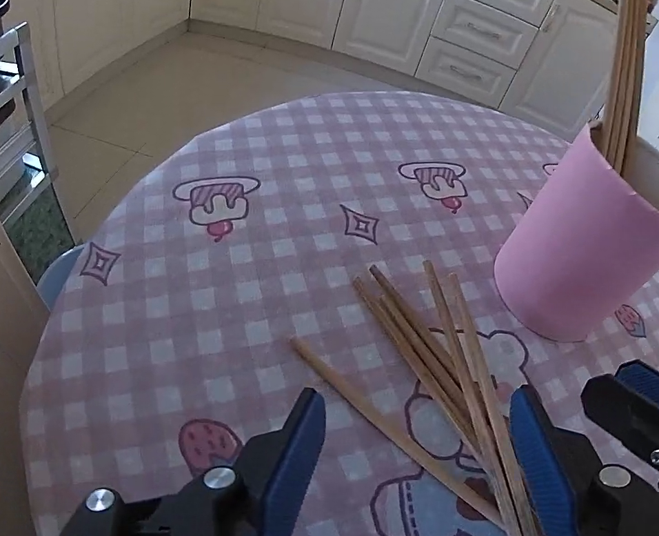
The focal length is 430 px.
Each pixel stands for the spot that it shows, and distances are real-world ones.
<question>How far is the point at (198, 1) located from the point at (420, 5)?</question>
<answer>1086 millimetres</answer>
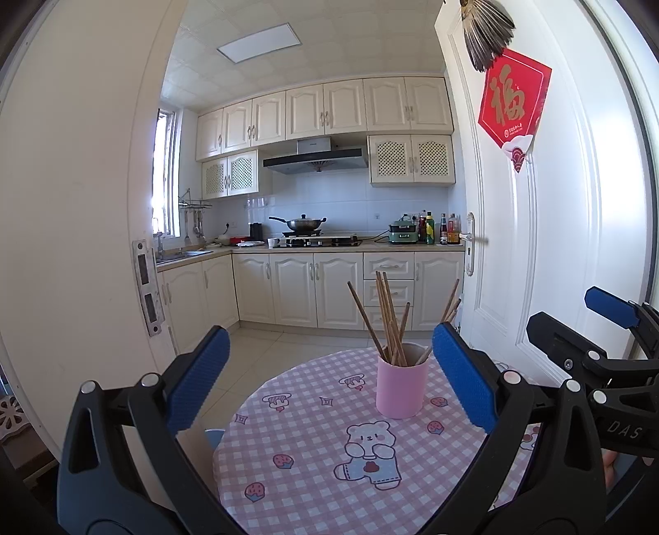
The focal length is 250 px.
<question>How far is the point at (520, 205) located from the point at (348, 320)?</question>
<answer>1713 millimetres</answer>
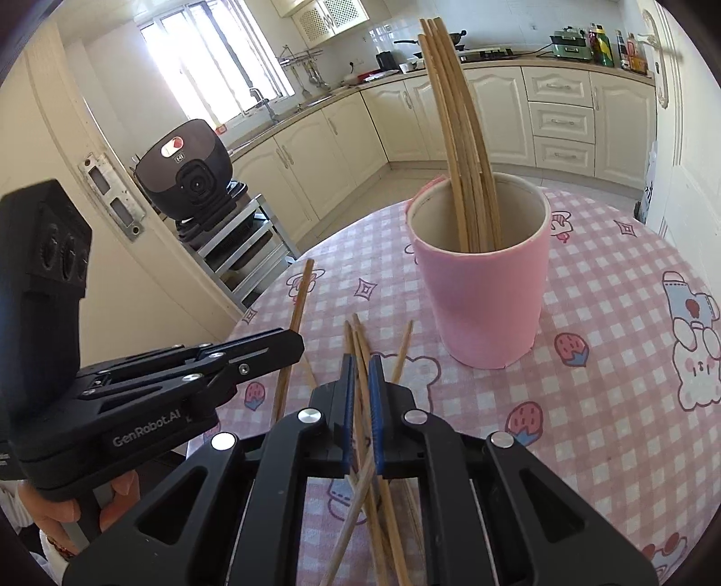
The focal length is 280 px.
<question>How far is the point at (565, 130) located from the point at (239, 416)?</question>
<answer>1816 millimetres</answer>
